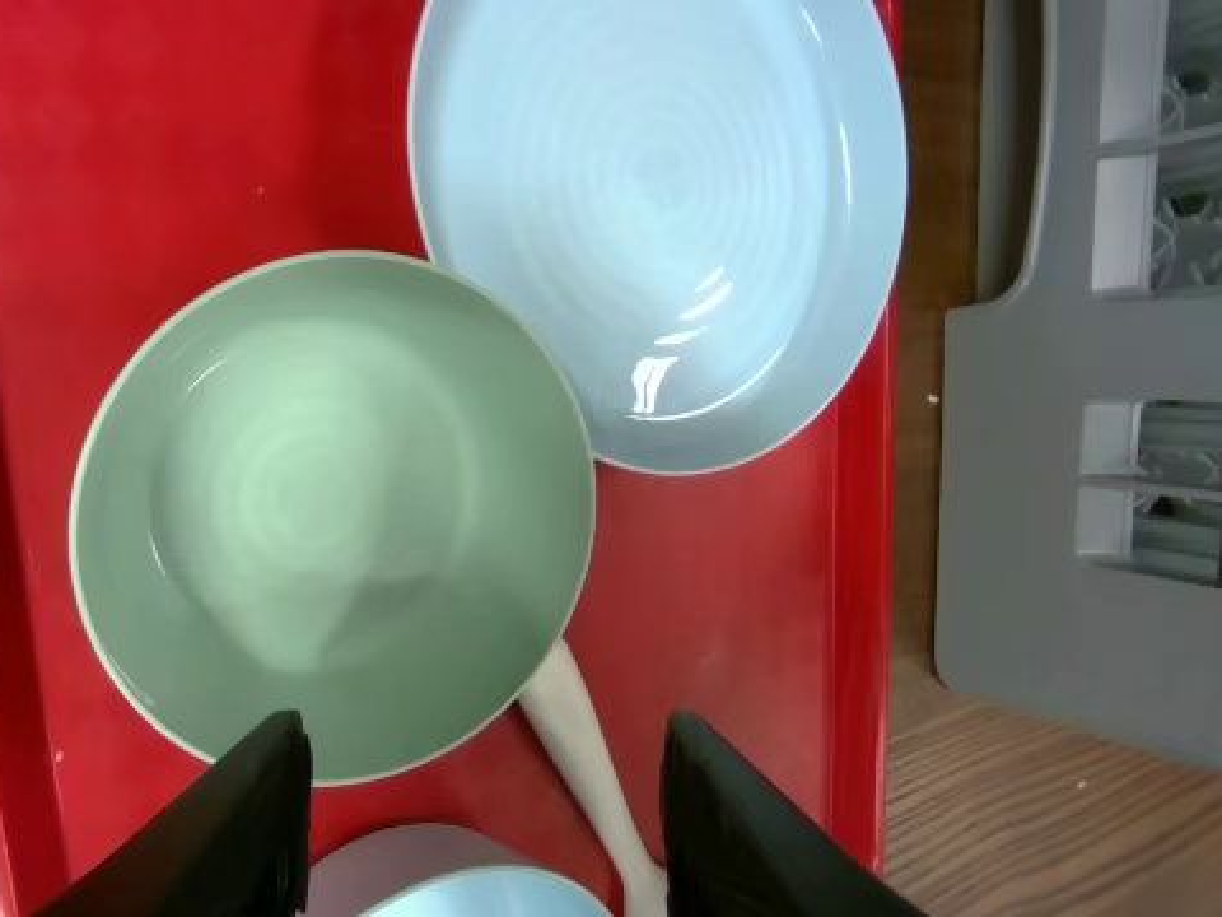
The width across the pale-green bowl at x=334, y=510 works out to 11.8 centimetres.
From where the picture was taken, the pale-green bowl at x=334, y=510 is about 22.6 centimetres away.
